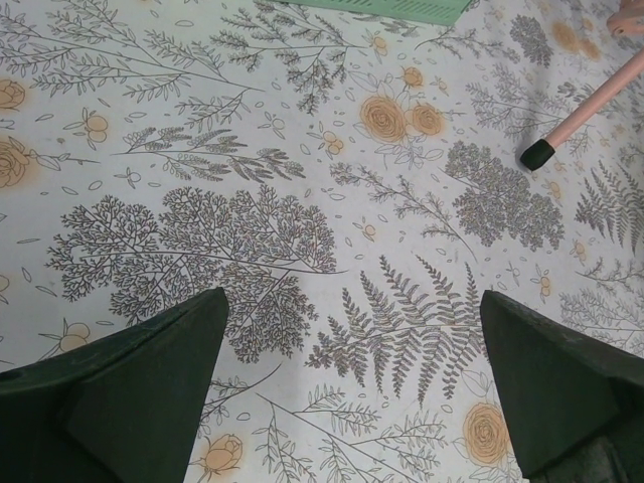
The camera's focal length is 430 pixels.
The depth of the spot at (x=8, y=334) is 21.2 centimetres.
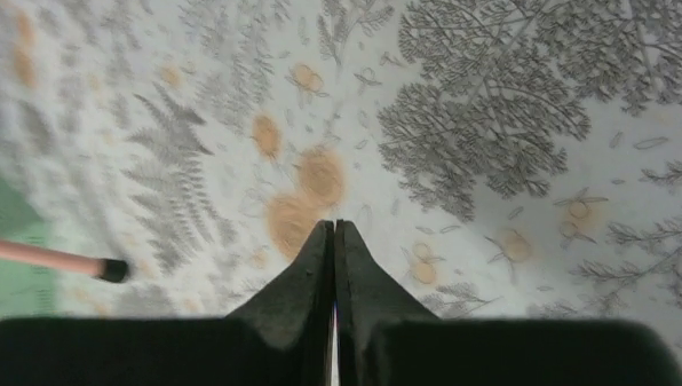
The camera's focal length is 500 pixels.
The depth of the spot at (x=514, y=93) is 17.4 centimetres.
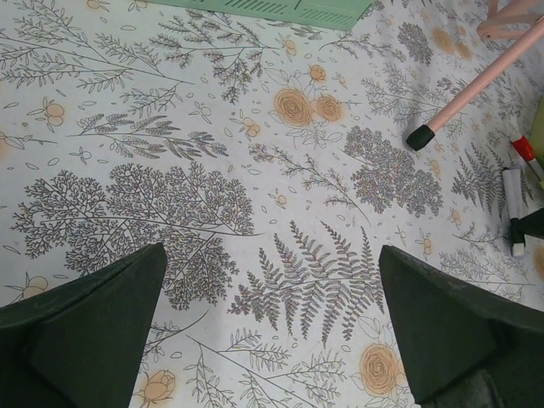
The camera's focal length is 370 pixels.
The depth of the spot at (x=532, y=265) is 42.7 centimetres.
